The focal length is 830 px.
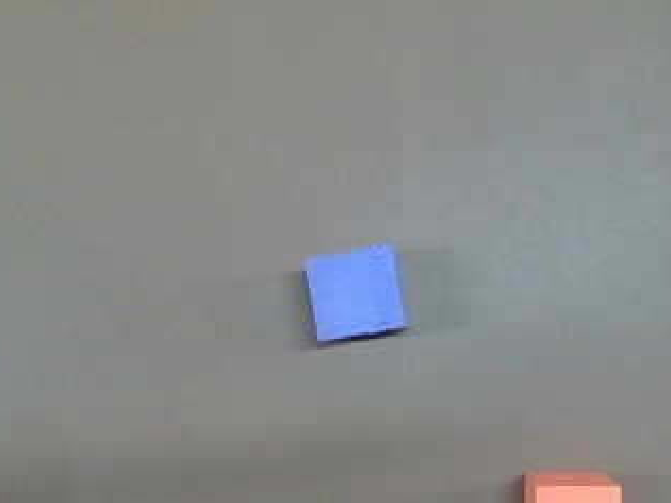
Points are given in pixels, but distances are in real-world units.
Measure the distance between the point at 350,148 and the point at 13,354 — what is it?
0.307 m

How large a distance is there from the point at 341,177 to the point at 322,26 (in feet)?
0.380

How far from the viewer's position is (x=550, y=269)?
24.40 inches

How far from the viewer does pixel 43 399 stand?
0.649 metres

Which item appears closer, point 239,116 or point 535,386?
point 535,386

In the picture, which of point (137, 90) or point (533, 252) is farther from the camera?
point (137, 90)

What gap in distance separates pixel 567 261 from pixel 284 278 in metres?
0.216

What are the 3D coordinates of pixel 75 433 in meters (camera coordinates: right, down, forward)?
(-0.202, 0.143, 0.644)

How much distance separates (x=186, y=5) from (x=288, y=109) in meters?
0.112

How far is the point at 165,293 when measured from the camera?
647mm

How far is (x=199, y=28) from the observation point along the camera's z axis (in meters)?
0.664

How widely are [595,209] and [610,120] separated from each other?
6.8 cm

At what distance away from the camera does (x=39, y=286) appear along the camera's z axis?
2.157ft

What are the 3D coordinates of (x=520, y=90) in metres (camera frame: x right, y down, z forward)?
(0.141, -0.120, 0.635)

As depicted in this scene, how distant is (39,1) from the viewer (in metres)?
0.678

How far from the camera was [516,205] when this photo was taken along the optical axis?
2.058ft

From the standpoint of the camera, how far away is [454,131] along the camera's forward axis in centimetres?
63.7

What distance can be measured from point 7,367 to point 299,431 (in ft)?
0.770

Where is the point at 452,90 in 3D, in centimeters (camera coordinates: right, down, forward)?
(9.0, -12.0, 64.1)

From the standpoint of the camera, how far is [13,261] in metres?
0.661

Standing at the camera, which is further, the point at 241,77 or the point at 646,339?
the point at 241,77
